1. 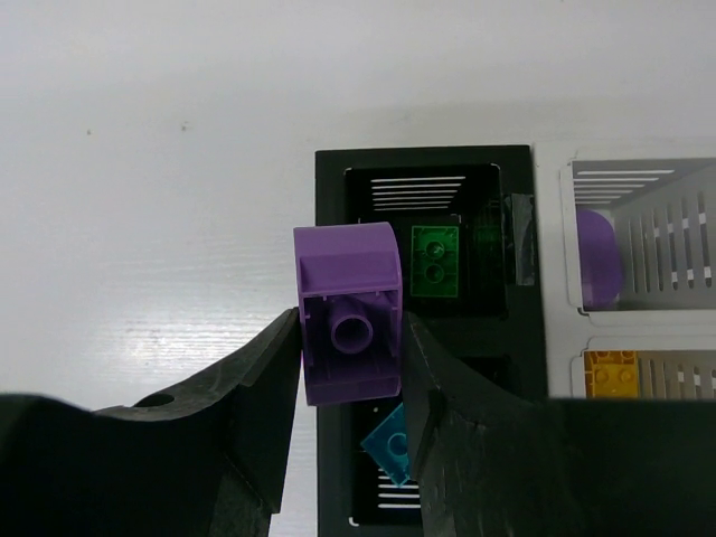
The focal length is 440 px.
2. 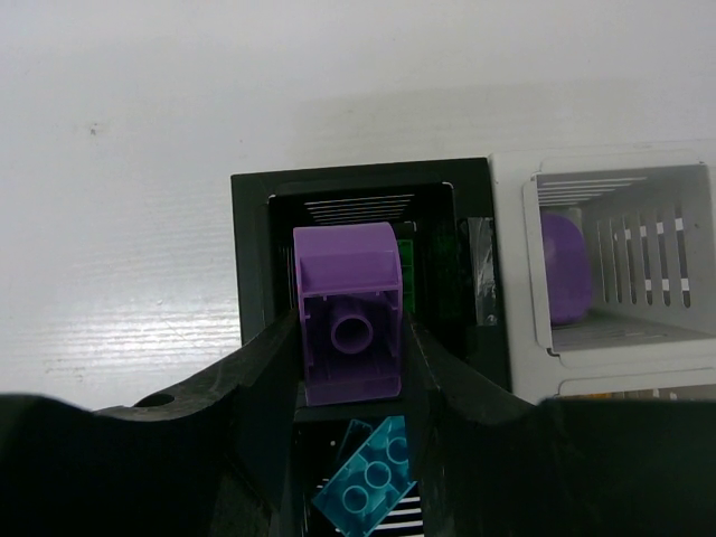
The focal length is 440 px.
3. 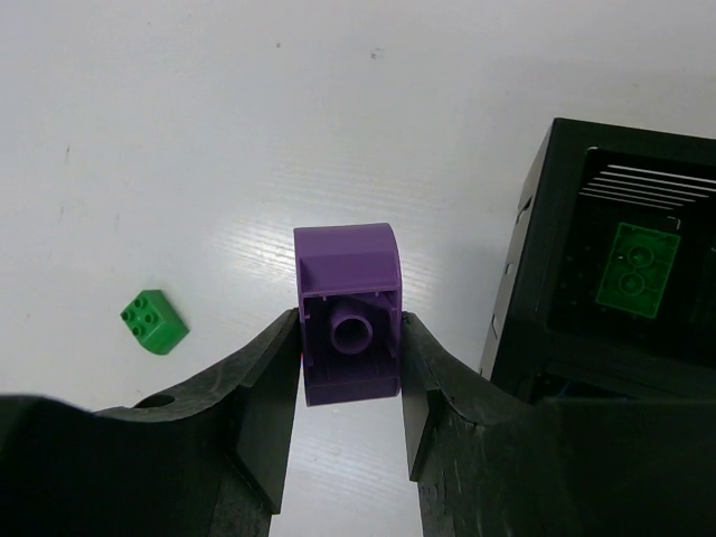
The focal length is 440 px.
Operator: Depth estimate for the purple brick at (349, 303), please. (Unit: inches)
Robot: Approximately 5.7 inches.
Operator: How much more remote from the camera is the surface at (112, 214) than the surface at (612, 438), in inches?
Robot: Depth difference is 14.0 inches.
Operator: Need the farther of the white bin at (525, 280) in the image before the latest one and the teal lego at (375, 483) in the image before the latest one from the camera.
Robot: Looks like the teal lego.
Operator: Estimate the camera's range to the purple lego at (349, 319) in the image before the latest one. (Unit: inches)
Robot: It's roughly 6.0 inches from the lens.
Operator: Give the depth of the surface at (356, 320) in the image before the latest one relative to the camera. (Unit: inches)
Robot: The depth is 6.0 inches.
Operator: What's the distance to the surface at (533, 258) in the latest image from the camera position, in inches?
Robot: Maybe 7.0 inches.
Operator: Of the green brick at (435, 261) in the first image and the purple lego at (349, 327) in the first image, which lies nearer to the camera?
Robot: The purple lego is the nearer one.
